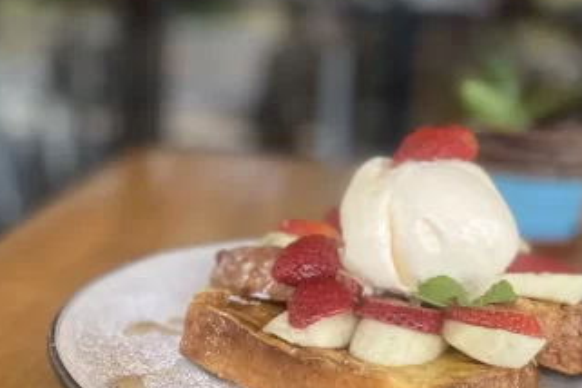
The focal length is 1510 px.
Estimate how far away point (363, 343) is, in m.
0.51
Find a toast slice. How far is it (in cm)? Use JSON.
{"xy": [559, 323], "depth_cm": 54.0}
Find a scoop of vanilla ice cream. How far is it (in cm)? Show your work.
Position in the image: (425, 225)
Opposite edges: (341, 218), (517, 231)
Size in pixels = sqrt((517 - 341)^2 + (231 - 218)^2) = 176 px
Actual size ≈ 6.4 cm
Distance = focal length * actual size / size in pixels = 1510 * 6.4 / 176 = 54.9 cm
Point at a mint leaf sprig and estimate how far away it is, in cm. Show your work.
Position in the image: (459, 296)
Opposite edges: (414, 292), (514, 294)
Size in pixels = sqrt((514 - 414)^2 + (294 - 292)^2) = 100 px
Actual size ≈ 3.4 cm
Distance = focal length * actual size / size in pixels = 1510 * 3.4 / 100 = 51.3 cm
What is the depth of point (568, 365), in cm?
53.8
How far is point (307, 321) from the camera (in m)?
0.51
